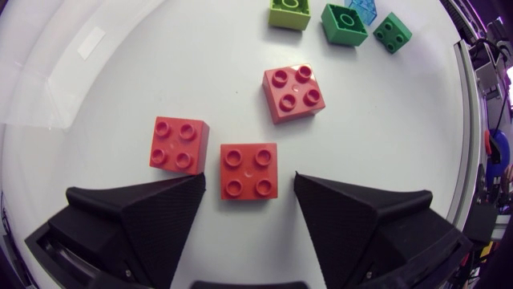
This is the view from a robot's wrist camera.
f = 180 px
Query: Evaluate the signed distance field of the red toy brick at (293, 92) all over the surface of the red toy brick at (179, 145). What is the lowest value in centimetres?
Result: 3.9
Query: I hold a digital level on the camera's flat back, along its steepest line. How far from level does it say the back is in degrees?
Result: 6
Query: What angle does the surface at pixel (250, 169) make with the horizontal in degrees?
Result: 3
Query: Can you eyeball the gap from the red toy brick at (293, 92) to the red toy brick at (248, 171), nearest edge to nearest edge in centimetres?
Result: 1.3
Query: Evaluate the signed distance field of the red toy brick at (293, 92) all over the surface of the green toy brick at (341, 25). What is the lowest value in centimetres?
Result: 4.2
